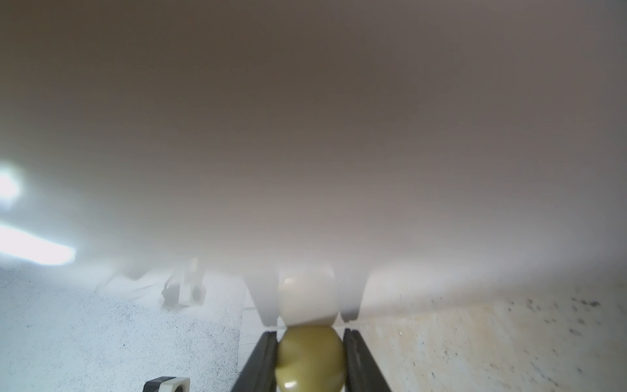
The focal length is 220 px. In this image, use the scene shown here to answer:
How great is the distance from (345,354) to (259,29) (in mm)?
89

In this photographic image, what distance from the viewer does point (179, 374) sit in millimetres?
566

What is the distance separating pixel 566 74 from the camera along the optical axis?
1.48 inches

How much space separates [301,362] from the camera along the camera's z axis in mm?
73

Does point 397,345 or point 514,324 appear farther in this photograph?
point 397,345

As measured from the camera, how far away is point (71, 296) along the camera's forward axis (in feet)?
1.882

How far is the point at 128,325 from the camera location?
579 millimetres

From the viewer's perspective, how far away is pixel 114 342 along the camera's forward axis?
561mm

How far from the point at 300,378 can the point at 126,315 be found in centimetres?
74.2

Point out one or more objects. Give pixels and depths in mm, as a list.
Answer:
- yellow knob (309, 356): 74 mm

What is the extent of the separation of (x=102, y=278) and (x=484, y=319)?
193mm

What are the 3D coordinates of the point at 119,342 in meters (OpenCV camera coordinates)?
(-0.492, 0.321, 0.563)

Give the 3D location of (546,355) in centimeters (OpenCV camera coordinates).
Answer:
(10.5, 6.0, 9.7)

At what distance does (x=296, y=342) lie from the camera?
0.255ft

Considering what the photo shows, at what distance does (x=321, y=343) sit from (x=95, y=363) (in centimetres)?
77.1

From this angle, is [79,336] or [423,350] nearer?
[423,350]

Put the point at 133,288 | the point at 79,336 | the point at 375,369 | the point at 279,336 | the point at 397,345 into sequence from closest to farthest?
the point at 375,369 < the point at 133,288 < the point at 279,336 < the point at 397,345 < the point at 79,336

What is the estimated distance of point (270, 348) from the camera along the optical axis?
0.260ft
